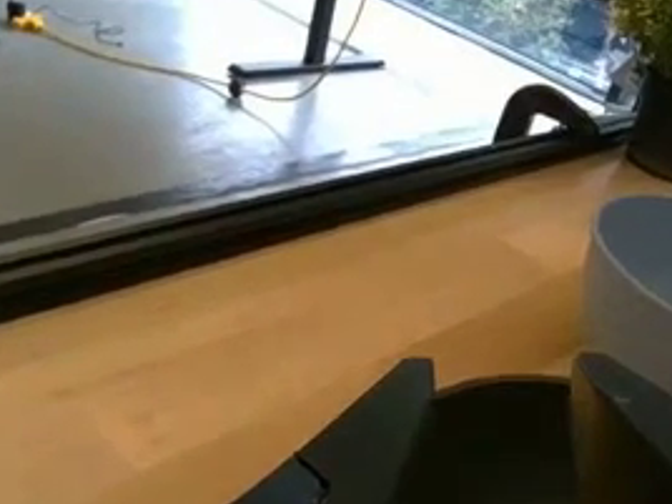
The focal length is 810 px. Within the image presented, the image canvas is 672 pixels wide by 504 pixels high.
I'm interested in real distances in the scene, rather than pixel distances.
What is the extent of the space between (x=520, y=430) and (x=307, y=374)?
125 mm

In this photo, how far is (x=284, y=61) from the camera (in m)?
3.174

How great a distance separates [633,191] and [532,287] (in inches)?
8.66

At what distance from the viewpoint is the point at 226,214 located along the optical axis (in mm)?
432

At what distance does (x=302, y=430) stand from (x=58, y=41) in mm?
2846

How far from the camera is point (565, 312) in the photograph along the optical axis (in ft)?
1.491

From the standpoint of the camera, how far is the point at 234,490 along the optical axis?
0.990ft

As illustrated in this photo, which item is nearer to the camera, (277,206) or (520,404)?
(520,404)

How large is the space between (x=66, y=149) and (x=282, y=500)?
7.648ft

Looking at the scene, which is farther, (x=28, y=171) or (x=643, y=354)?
(x=28, y=171)

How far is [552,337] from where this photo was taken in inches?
16.98

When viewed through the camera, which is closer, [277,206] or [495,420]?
[495,420]

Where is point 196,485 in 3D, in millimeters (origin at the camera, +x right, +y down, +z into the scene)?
(-49, 85, 301)

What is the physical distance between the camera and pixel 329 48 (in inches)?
133.32

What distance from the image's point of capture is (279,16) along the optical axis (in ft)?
12.069

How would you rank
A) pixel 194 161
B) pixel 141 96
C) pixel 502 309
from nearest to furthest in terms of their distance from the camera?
1. pixel 502 309
2. pixel 194 161
3. pixel 141 96

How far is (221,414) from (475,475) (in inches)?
4.63

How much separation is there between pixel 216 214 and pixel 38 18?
2877 mm

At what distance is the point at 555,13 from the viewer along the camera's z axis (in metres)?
3.342

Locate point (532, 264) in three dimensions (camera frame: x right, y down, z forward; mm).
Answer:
(124, 8, 497)

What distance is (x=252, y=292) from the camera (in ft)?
1.345

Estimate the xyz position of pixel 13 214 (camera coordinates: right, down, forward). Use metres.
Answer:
(-0.734, -0.086, 1.960)

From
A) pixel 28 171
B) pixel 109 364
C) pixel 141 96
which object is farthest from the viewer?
pixel 141 96
